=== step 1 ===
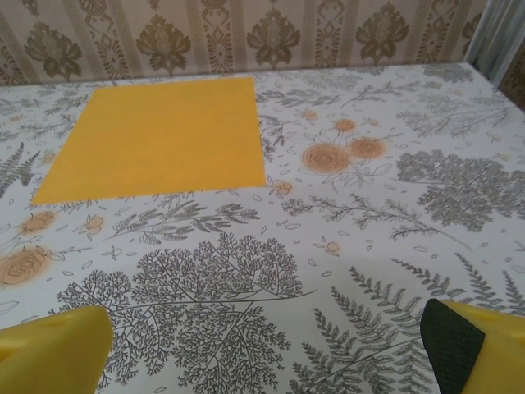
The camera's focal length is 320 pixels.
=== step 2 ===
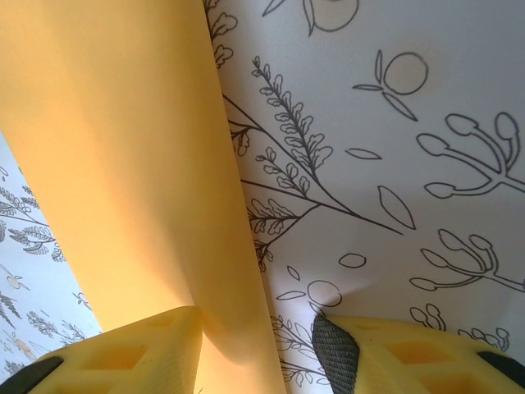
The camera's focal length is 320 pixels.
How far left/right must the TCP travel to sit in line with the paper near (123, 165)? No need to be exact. 4 cm to the left, roughly.
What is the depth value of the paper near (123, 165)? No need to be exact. The camera is 8 cm from the paper near (123, 165).
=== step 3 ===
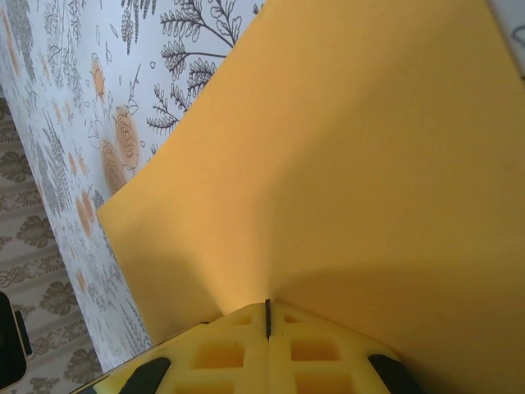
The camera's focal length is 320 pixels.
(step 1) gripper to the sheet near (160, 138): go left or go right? Left, judging by the image.
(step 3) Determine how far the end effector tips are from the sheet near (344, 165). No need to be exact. Roughly 5 cm.
